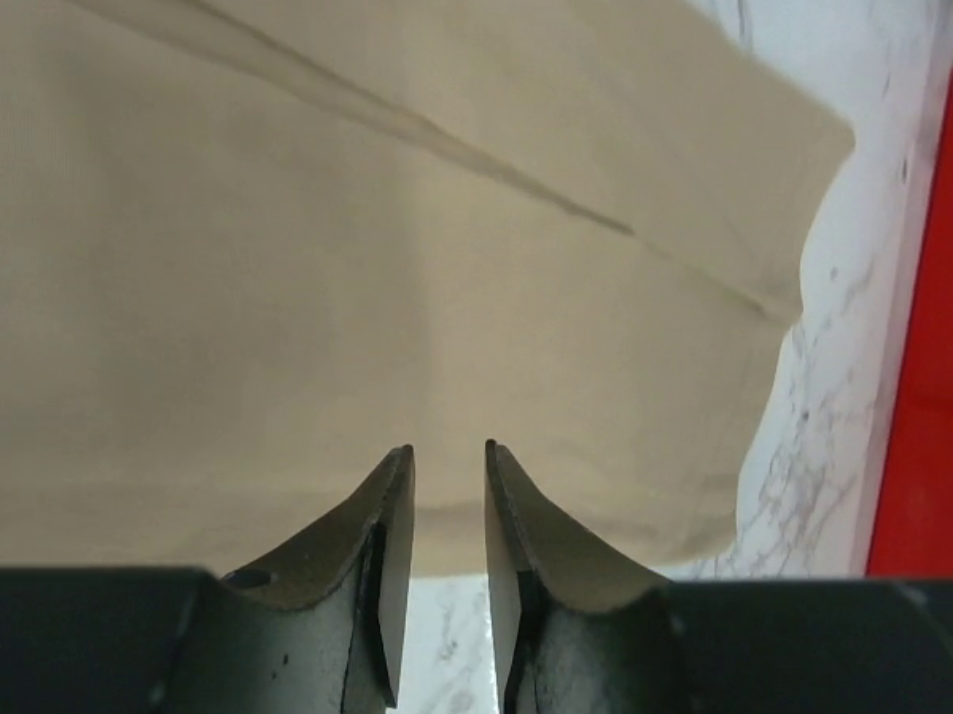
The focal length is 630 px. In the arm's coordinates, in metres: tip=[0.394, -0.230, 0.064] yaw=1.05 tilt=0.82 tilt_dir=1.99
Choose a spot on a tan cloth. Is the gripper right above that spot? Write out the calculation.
Tan cloth: pixel (261, 245)
Where the gripper would land: (356, 409)
Offset right in the image ≈ -0.025 m
Offset up in the image ≈ 0.050 m
Image right, in the arm's axes = (cos(yaw), sin(yaw)) = (cos(1.05), sin(1.05)) = (0.498, 0.867)
Image up, in the arm's axes = (-sin(yaw), cos(yaw)) = (-0.867, 0.498)
Move = offset right · image right + offset up · image up = -0.025 · (0.498, 0.867) + 0.050 · (-0.867, 0.498) = (-0.056, 0.003) m
New position = tip + move = (0.394, -0.230) + (-0.056, 0.003) = (0.338, -0.227) m
Distance to move = √((-0.056)² + 0.003²) = 0.056 m
Lined up (within 0.02 m)? 0.056 ≥ 0.02, so no
